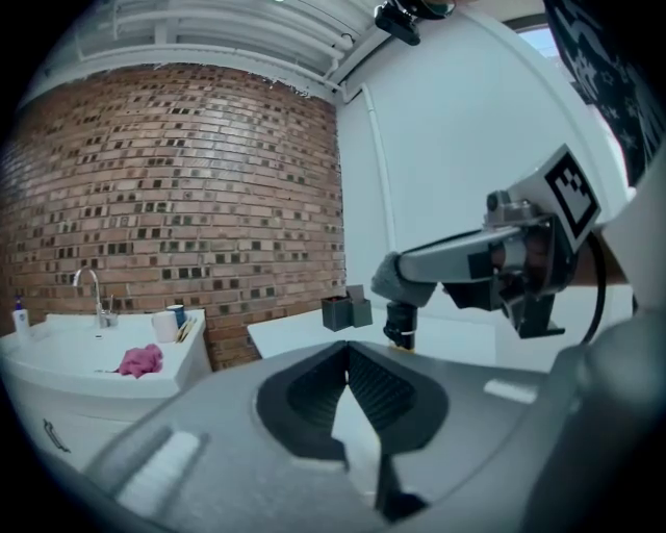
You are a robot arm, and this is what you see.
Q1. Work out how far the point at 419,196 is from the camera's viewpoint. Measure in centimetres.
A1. around 64.0 cm

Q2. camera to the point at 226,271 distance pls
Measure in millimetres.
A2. around 635 mm

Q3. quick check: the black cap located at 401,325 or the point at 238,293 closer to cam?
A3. the black cap located at 401,325

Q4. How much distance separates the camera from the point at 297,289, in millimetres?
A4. around 849 mm

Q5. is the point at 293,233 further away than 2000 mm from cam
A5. no

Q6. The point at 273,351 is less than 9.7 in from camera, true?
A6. no

